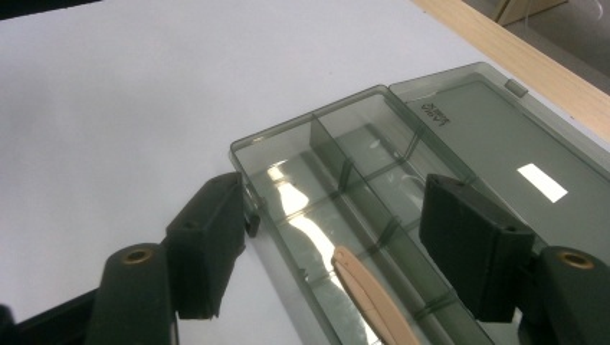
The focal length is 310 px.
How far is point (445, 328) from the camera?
7.16 inches

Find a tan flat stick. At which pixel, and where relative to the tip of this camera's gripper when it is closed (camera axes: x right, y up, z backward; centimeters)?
[373, 295], offset (3.2, -6.6, -7.3)

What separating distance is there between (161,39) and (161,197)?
0.199m

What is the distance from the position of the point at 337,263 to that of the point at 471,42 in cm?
33.4

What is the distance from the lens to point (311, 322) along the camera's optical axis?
18.7 centimetres

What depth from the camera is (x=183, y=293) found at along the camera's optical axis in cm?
6.9

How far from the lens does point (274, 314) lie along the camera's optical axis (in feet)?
0.620

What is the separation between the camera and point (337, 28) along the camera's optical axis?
35.6 cm

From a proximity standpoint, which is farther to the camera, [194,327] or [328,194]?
[328,194]

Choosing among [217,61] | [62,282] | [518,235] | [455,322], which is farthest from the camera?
[217,61]

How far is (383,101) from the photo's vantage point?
250mm

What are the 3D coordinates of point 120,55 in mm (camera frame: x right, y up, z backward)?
(-189, 120, -318)

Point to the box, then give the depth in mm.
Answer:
(489,144), 262 mm

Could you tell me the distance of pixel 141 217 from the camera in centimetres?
22.1

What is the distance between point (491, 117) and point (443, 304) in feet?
0.599

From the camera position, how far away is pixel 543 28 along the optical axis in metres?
1.530

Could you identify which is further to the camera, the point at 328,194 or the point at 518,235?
the point at 328,194

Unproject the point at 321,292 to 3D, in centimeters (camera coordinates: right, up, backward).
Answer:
(1.1, -7.5, -19.6)

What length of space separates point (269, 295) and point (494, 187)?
0.614 feet
